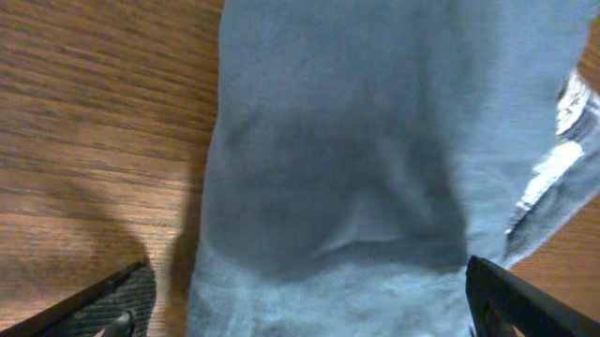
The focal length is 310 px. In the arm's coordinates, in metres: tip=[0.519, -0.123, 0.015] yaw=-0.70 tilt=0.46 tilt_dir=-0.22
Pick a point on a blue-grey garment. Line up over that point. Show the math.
Blue-grey garment: at (374, 140)
Spot straight below the gripper: (284, 262)
Gap right in the image ≈ 0.033 m
Gap up in the image ≈ 0.041 m
Image right, in the arm's axes = (cos(yaw), sin(yaw)) = (cos(-0.70), sin(-0.70)) = (0.765, -0.644)
Image up, in the arm's axes = (-sin(yaw), cos(yaw)) = (0.644, 0.765)
Move = gap right × image right + gap up × image up = 0.033 × (0.765, -0.644) + 0.041 × (0.644, 0.765) = (0.052, 0.010) m
Goal = tip + move = (0.519, -0.123) + (0.052, 0.010) = (0.571, -0.113) m
Length of the move = √(0.052² + 0.010²) = 0.053 m
Lined up to begin with (within 0.02 m)? 0.053 ≥ 0.02, so no
